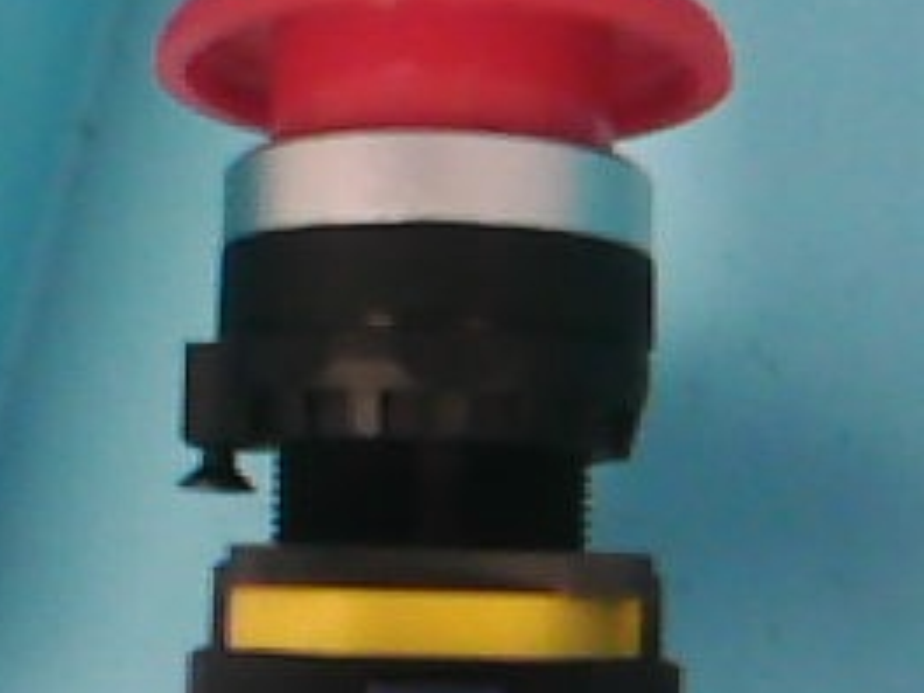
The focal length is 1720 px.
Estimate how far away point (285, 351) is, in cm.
11.0
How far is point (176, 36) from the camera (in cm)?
11.6
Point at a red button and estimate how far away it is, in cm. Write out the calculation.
Pixel: (439, 36)
Endpoints: (166, 29), (726, 47)
Apparent size = √((726 − 166)² + (47 − 29)²) = 560 px
Real size ≈ 3.7 cm
Depth = focal length × real size ÷ apparent size = 1720 × 3.7 ÷ 560 = 11.4 cm
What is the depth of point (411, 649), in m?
0.101
